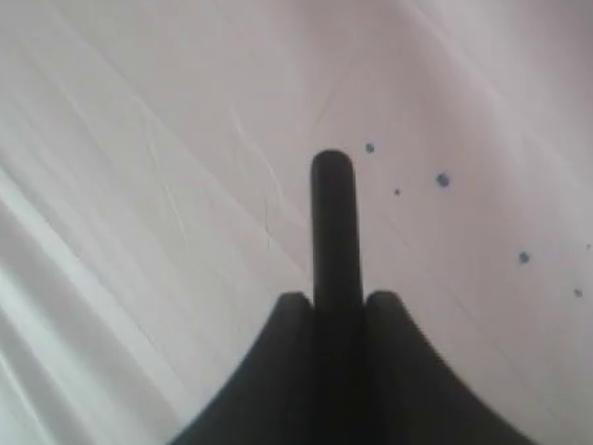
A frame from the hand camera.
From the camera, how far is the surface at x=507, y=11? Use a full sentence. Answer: The distance from the camera to the surface at x=507, y=11 is 40.8 cm.
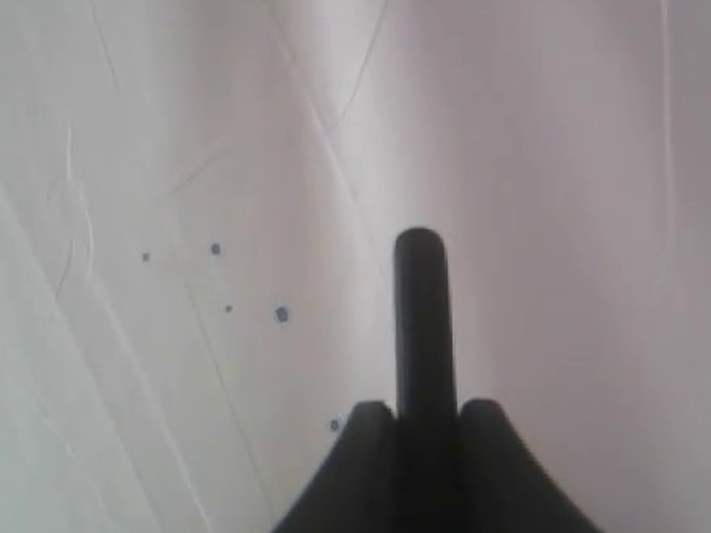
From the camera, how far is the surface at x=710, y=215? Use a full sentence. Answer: The distance from the camera to the surface at x=710, y=215 is 38.2 cm.
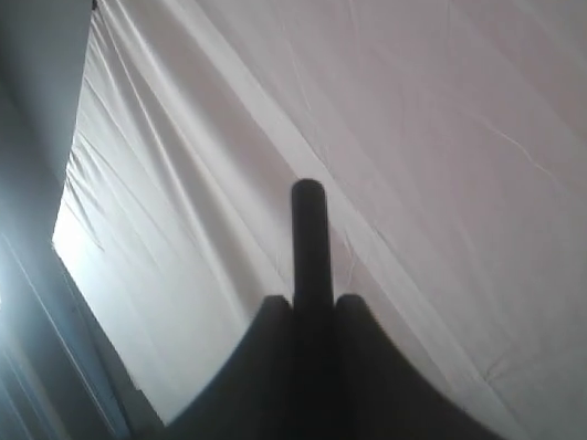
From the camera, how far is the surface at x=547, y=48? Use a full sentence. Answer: The distance from the camera to the surface at x=547, y=48 is 44.2 cm.
